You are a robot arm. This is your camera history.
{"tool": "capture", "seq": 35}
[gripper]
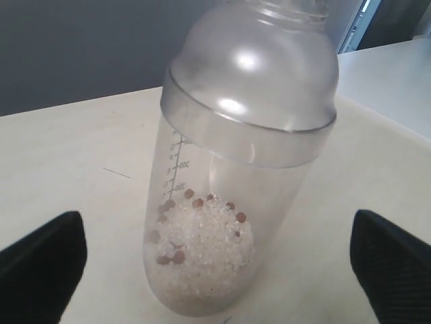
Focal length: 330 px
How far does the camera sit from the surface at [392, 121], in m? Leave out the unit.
0.626
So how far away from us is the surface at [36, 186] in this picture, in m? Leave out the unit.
0.295
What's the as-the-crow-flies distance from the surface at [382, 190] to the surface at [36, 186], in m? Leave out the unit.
0.394
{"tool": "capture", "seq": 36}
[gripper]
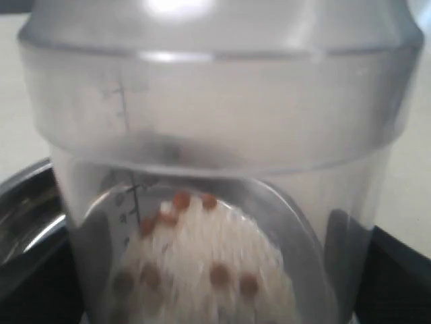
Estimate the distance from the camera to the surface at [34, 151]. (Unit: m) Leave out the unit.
0.302
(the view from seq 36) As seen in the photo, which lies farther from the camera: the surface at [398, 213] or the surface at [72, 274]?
surface at [398, 213]
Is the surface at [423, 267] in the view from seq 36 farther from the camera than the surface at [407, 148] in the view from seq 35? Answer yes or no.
No.
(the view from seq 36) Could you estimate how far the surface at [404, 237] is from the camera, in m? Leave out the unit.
0.321
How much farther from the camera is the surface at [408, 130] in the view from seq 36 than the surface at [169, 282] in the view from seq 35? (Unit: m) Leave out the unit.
0.265
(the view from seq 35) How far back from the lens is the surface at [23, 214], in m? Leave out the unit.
0.267
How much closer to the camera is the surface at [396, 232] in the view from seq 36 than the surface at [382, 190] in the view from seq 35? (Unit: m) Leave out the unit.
0.102
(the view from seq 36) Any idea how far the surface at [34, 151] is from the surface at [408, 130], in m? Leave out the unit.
0.481
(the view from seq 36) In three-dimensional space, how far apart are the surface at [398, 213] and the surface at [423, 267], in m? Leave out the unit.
0.304
